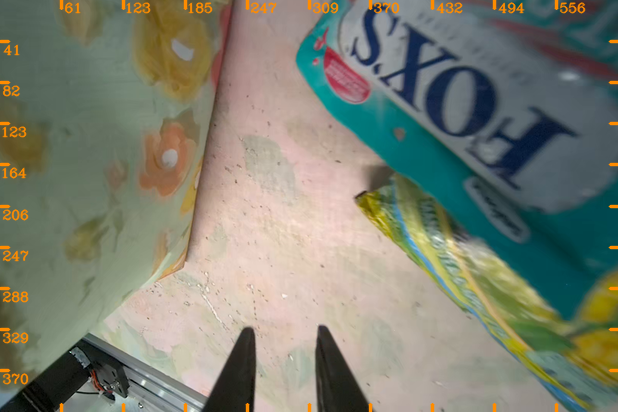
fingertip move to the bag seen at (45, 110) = left: 7.6 centimetres, up: 7.2 centimetres and forward: 2.2 centimetres
